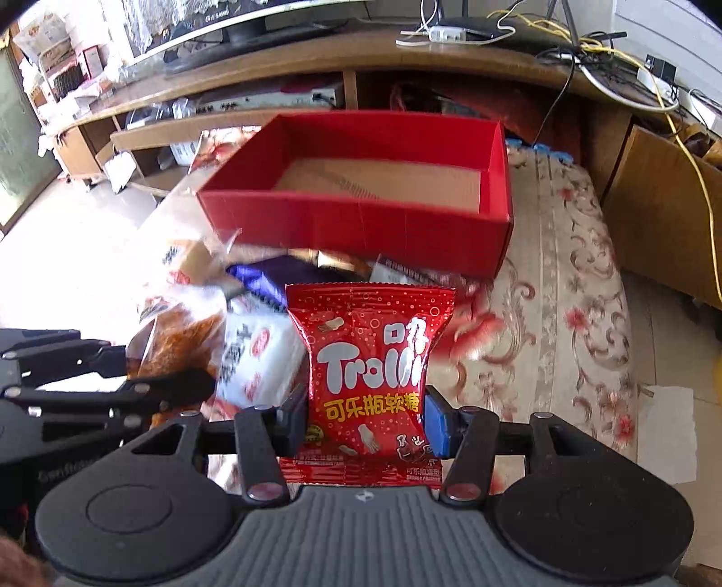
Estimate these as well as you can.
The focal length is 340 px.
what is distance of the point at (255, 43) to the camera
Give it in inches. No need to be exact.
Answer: 20 in
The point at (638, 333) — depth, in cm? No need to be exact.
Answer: 49 cm
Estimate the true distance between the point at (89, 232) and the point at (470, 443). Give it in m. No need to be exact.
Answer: 1.44 m
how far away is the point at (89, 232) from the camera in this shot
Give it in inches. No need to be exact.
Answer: 37 in
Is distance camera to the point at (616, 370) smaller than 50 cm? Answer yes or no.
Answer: Yes
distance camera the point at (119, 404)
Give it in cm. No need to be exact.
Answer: 10 cm
